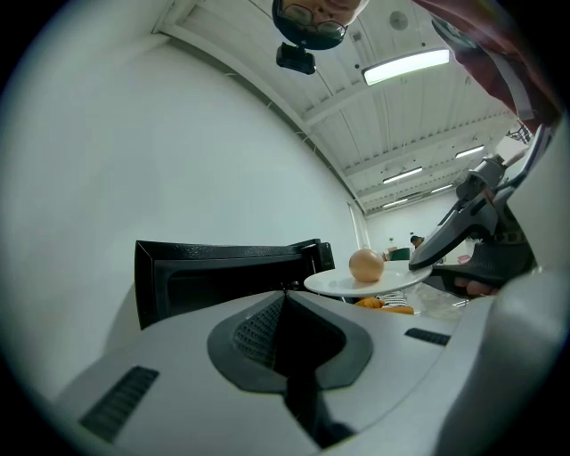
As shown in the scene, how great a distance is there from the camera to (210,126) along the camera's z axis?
1.986ft

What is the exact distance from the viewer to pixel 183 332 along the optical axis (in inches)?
1.75

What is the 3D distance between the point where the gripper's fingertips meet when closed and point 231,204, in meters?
0.643

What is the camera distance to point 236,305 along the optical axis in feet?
0.253

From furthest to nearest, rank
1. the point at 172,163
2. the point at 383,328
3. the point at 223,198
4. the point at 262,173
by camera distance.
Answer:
the point at 262,173
the point at 223,198
the point at 172,163
the point at 383,328

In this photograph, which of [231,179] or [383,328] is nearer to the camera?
[383,328]

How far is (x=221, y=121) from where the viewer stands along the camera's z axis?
26.23 inches

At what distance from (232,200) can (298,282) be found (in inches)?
20.71

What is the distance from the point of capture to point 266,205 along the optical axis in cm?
86.8

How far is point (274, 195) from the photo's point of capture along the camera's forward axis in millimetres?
947

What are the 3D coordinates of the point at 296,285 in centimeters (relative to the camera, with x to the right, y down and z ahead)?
(3.4, 17.3, 38.3)

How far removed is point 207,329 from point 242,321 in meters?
0.019

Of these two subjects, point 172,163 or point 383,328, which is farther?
point 172,163

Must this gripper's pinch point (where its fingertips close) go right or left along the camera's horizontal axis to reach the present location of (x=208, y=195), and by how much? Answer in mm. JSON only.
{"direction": "left", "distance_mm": 362}

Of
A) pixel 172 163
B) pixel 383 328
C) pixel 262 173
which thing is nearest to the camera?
pixel 383 328

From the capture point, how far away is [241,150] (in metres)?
0.771

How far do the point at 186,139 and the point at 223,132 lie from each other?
261mm

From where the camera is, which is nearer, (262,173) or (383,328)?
(383,328)

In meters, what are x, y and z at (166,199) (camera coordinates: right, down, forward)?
(-0.463, -0.109, 0.420)

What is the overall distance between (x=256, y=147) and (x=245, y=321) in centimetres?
104.8

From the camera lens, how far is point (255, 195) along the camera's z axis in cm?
80.5

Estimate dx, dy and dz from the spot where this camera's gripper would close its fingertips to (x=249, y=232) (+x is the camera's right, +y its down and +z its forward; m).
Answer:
(-0.199, -0.025, 0.614)

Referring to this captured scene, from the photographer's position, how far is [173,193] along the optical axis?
1.459 ft

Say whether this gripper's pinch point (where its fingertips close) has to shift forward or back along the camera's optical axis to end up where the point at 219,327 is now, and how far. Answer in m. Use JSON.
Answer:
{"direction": "back", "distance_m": 0.056}

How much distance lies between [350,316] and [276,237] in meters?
0.829

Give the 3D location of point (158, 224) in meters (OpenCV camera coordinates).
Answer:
(-0.464, -0.011, 0.390)

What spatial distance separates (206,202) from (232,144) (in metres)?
0.425
